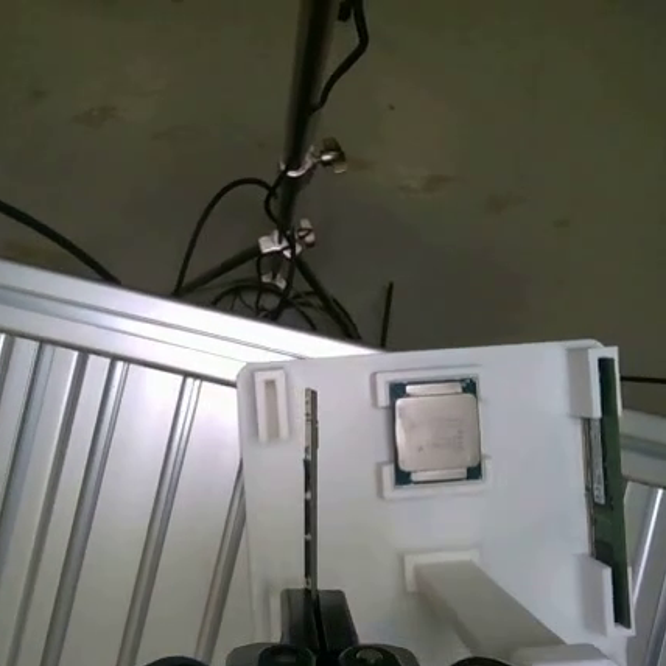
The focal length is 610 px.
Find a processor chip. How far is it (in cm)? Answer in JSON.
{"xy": [438, 434], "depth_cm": 30.8}
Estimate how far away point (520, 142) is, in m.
1.225
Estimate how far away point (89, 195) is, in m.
1.188
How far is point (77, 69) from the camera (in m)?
1.195
